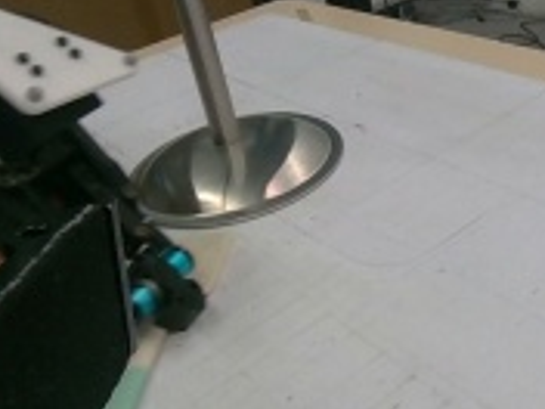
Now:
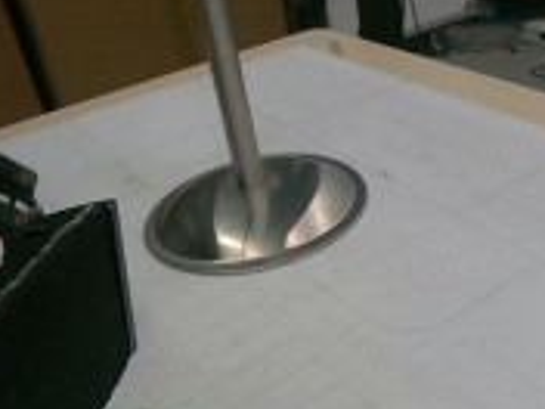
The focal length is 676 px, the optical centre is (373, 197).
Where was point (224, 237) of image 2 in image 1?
[203, 193]
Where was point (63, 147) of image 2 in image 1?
hidden
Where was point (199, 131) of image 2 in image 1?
[173, 99]
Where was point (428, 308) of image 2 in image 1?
[408, 243]
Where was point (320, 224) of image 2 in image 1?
[298, 175]
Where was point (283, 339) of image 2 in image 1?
[268, 281]
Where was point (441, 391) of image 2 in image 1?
[424, 316]
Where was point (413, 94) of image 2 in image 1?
[383, 51]
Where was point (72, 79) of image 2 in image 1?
hidden
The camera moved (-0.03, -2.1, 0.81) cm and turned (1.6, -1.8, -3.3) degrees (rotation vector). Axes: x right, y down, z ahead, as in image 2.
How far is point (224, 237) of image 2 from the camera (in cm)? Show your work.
Match in image 1: (203, 193)
Lens distortion: small
With the camera's turn undone = (203, 193) rotated by (-1.6, 1.8, 3.3) degrees = (225, 203)
Shift in y = 203 - 237 = -34 px
Pixels from centre = 203 - 197 = 6 px
Depth = (focal length × move down - pixels from centre × move ahead) / shift = (676 × (-2.1) - 6 × 0.81) / (-34) = (-1419.6 - 4.86) / (-34) = -1424.46 / (-34) = 41.9 cm
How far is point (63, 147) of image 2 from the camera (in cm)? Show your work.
Match in image 1: hidden, so can't triangulate
Depth by eye ≈ 58.3 cm
